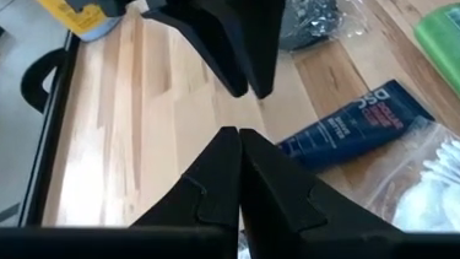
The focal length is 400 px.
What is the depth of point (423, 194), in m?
0.217
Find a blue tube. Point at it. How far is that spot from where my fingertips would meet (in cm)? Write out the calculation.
Where the fingertips would meet: pixel (239, 154), depth ≈ 11.0 cm
Blue tube: pixel (369, 123), depth ≈ 26.6 cm
Ahead = object depth - fingertip depth = 26.6 - 11.0 = 15.6 cm
Right of the fingertips ≈ 10.2 cm
Down from the fingertips ≈ 0.7 cm
Distance = sqrt(ahead^2 + right^2 + down^2) = sqrt(15.6^2 + 10.2^2 + 0.7^2) = 18.7 cm
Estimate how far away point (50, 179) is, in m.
0.478
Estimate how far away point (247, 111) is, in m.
0.358
